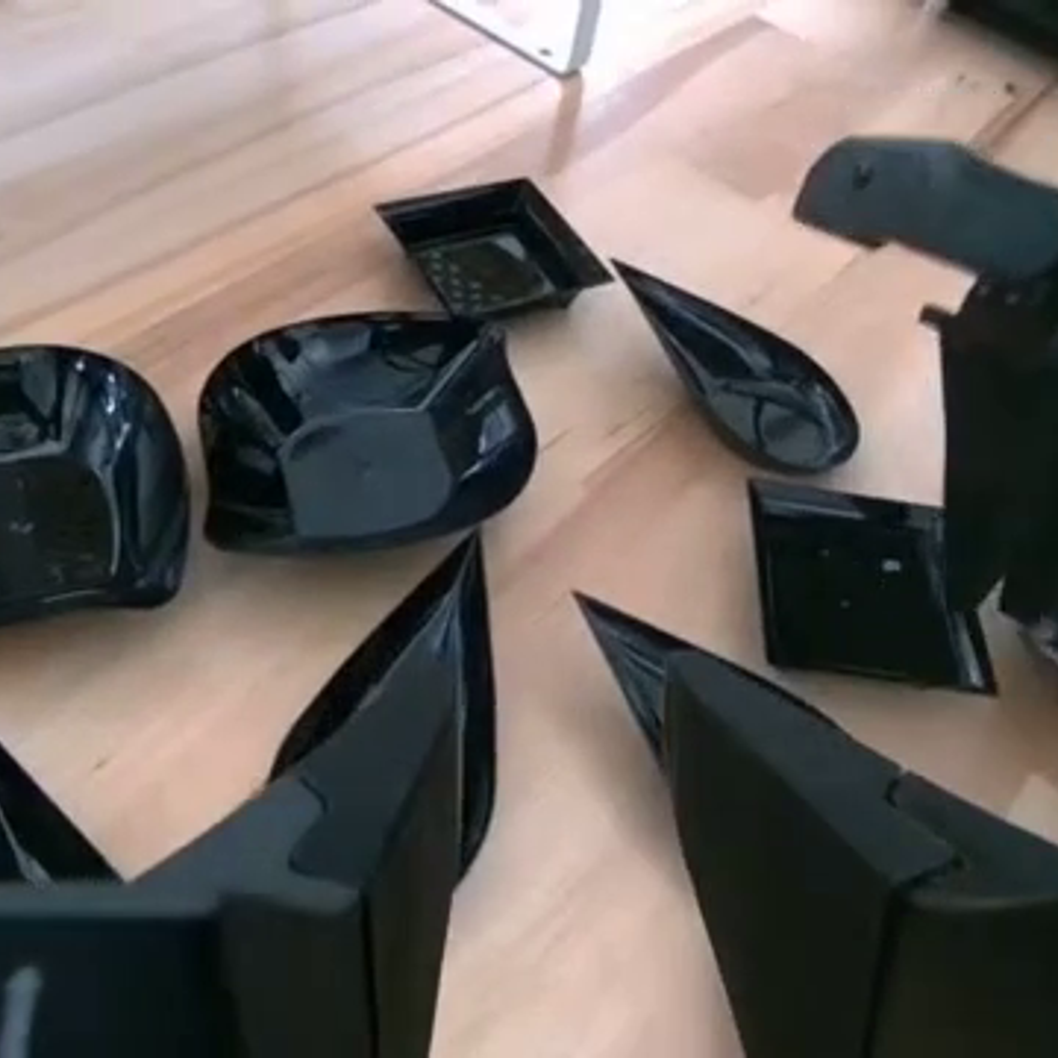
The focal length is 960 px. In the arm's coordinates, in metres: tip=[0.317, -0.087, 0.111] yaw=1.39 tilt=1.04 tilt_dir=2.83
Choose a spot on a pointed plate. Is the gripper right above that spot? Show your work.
Pointed plate: at (765, 395)
Where the gripper would land: (413, 978)
Offset right in the image ≈ 0.104 m
Offset up in the image ≈ 0.176 m
Image right, in the arm's axes = (cos(yaw), sin(yaw)) = (cos(1.39), sin(1.39)) = (0.180, 0.984)
Image up, in the arm's axes = (-sin(yaw), cos(yaw)) = (-0.984, 0.180)
Move = offset right × image right + offset up × image up = 0.104 × (0.180, 0.984) + 0.176 × (-0.984, 0.180) = (-0.154, 0.134) m
Goal = tip + move = (0.317, -0.087) + (-0.154, 0.134) = (0.163, 0.047) m
Length of the move = √((-0.154)² + 0.134²) = 0.204 m
Lined up (within 0.02 m)? 0.204 ≥ 0.02, so no
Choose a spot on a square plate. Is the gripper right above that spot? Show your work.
Square plate: at (865, 618)
Where the gripper would land: (413, 978)
Offset right in the image ≈ 0.118 m
Offset up in the image ≈ 0.093 m
Image right, in the arm's axes = (cos(yaw), sin(yaw)) = (cos(1.39), sin(1.39)) = (0.180, 0.984)
Image up, in the arm's axes = (-sin(yaw), cos(yaw)) = (-0.984, 0.180)
Move = offset right × image right + offset up × image up = 0.118 × (0.180, 0.984) + 0.093 × (-0.984, 0.180) = (-0.070, 0.133) m
Goal = tip + move = (0.317, -0.087) + (-0.070, 0.133) = (0.247, 0.046) m
Length of the move = √((-0.070)² + 0.133²) = 0.150 m
Lined up (within 0.02 m)? 0.150 ≥ 0.02, so no
